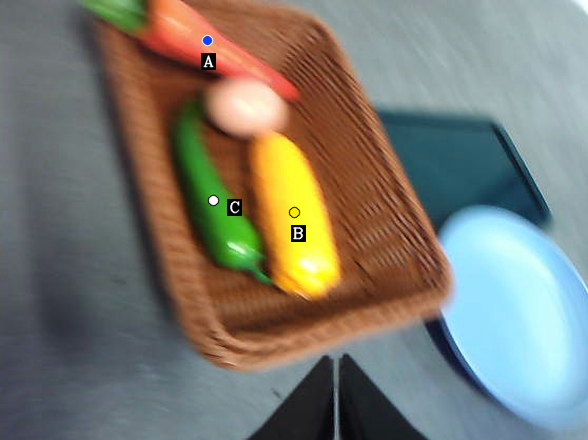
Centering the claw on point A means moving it 9.5 cm to the left and 9.4 cm up.
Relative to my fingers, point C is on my left.
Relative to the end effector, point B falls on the left.
